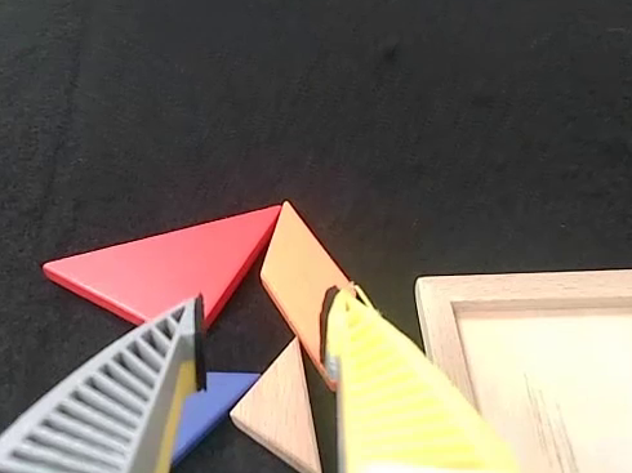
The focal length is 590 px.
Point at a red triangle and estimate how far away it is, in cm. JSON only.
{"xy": [164, 268], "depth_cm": 20.9}
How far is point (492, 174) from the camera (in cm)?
23.5
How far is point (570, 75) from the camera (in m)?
0.27
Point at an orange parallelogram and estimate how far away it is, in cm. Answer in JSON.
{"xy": [302, 268], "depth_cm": 20.6}
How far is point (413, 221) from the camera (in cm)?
22.4
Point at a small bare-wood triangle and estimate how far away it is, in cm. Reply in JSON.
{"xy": [283, 413], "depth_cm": 17.9}
